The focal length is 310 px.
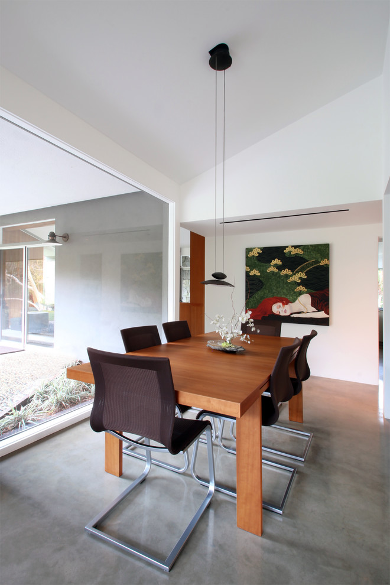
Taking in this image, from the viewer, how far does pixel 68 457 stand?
2.30 m

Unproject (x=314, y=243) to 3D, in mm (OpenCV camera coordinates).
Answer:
(1801, -738, 4625)

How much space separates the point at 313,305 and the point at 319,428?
2.12 m

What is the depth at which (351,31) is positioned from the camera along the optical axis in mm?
2537

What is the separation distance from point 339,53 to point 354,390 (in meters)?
3.76

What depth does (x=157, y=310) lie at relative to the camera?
3.89 m

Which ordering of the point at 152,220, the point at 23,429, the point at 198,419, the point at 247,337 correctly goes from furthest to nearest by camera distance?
the point at 152,220 → the point at 247,337 → the point at 23,429 → the point at 198,419

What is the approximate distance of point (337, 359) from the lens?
14.9 ft

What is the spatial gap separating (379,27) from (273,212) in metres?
1.82

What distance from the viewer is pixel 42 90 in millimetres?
2258

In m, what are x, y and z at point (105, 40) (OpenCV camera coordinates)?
(-0.62, -1.75, 2.12)

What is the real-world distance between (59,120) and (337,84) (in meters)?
2.78

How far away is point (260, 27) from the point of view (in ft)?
7.61

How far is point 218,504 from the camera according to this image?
5.98ft

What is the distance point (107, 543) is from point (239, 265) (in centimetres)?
429

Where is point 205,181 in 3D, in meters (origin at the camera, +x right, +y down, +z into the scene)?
(0.15, -1.52, 4.17)

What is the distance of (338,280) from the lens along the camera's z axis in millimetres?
4465

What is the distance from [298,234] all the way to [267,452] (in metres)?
3.34

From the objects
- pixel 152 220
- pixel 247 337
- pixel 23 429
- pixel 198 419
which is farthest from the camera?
pixel 152 220

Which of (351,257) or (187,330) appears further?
(351,257)

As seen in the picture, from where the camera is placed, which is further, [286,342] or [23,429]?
[286,342]

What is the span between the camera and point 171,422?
139 centimetres

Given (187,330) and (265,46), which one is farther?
(187,330)
